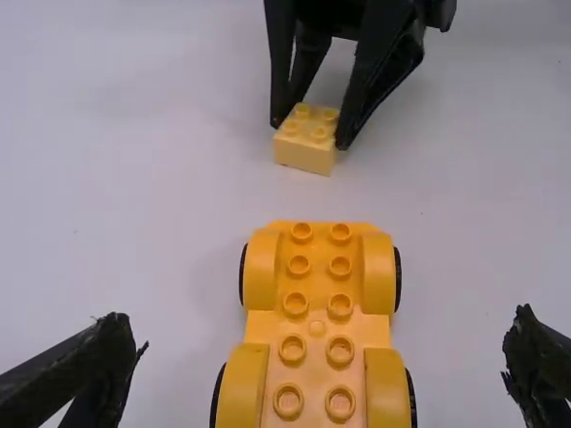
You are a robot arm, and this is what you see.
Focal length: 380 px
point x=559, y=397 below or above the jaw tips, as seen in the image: below
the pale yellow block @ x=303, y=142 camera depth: 20.0 centimetres
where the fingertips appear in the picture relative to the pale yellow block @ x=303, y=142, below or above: below
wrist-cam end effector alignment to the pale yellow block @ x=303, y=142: 0.7 centimetres left, then 1.1 centimetres up
